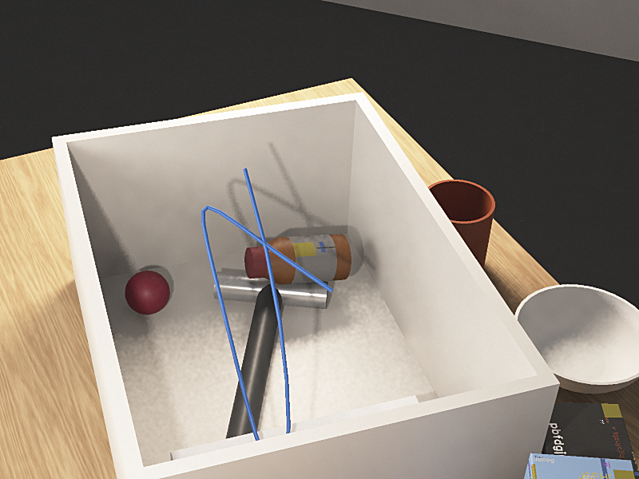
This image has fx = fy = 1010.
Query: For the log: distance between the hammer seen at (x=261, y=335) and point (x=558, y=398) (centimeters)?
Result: Approx. 27.6 cm
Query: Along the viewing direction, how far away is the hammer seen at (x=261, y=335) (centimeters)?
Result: Approx. 92.8 cm
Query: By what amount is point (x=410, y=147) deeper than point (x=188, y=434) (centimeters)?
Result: Approx. 35.7 cm
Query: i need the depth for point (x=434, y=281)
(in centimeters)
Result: Approx. 86.7 cm
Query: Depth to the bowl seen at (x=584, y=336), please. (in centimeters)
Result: Approx. 97.5 cm
